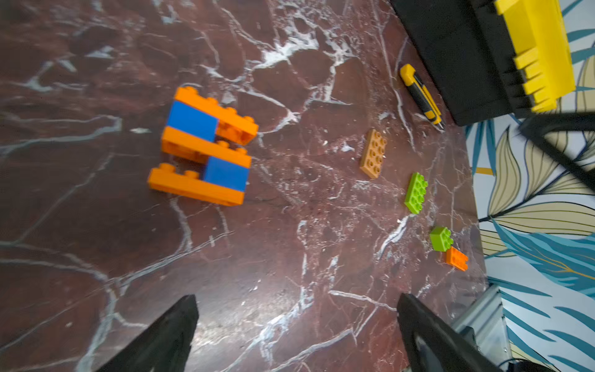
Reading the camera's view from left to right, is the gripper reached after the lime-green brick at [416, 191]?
no

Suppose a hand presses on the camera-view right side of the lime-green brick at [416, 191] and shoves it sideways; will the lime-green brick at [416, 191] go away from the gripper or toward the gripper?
toward the gripper

